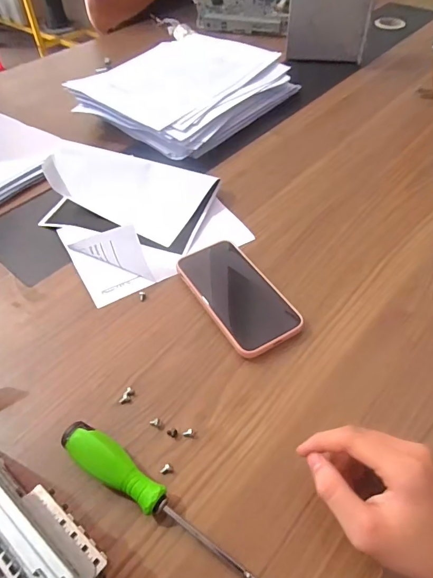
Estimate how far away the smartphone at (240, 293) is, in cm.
45.1
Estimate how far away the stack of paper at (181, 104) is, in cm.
75.1
